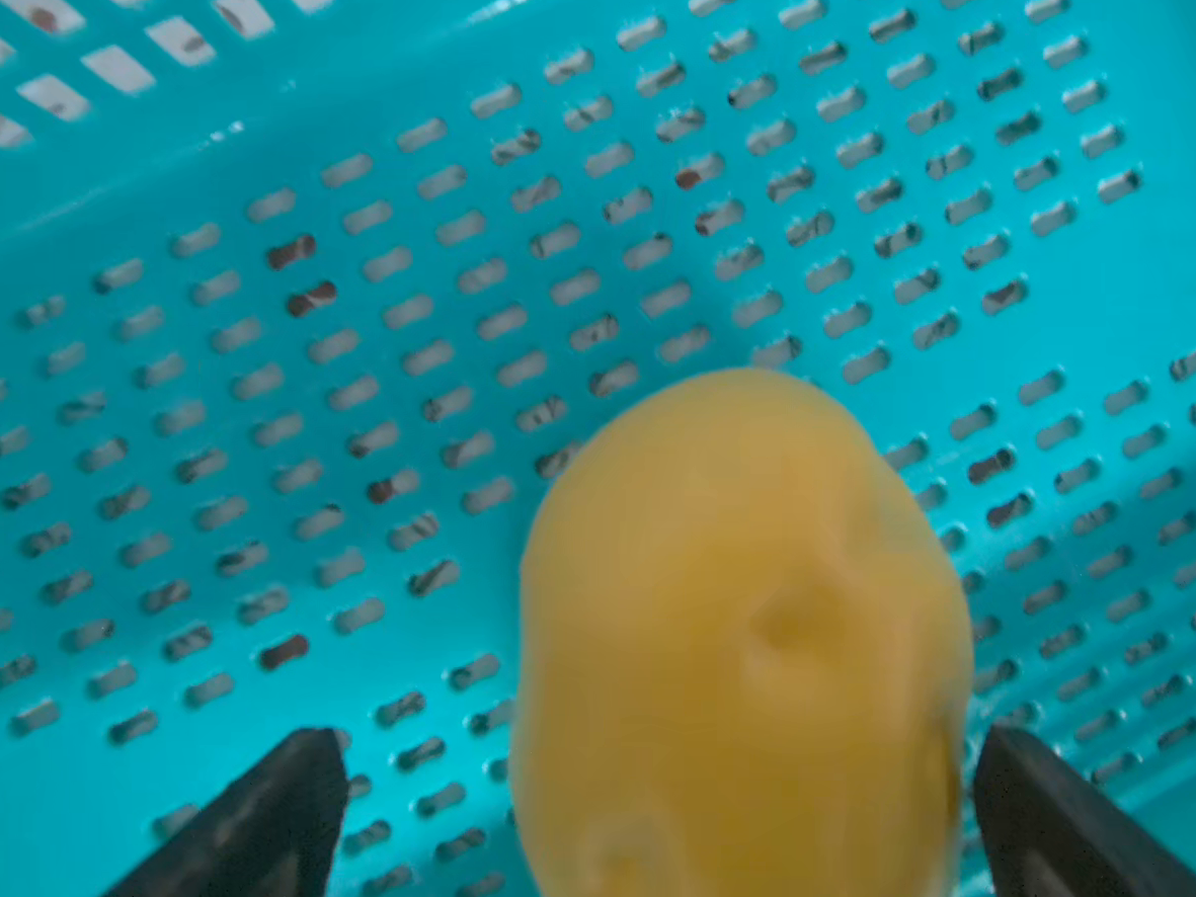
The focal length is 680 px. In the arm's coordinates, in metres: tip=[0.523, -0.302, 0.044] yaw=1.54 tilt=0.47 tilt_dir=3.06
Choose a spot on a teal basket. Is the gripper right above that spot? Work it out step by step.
Teal basket: pixel (322, 124)
Going straight down, the gripper lands at: (648, 657)
Error right in the image ~ -0.060 m
Error up in the image ~ 0.095 m
Image right, in the arm's axes = (cos(yaw), sin(yaw)) = (cos(1.54), sin(1.54)) = (0.031, 1.000)
Image up, in the arm's axes = (-sin(yaw), cos(yaw)) = (-1.000, 0.031)
Move = error right * image right + error up * image up = -0.060 * (0.031, 1.000) + 0.095 * (-1.000, 0.031) = (-0.097, -0.057) m
New position = tip + move = (0.523, -0.302) + (-0.097, -0.057) = (0.426, -0.359) m
Distance to move = sqrt((-0.097)**2 + (-0.057)**2) = 0.113 m
Lined up (within 0.02 m)? 0.113 >= 0.02, so no
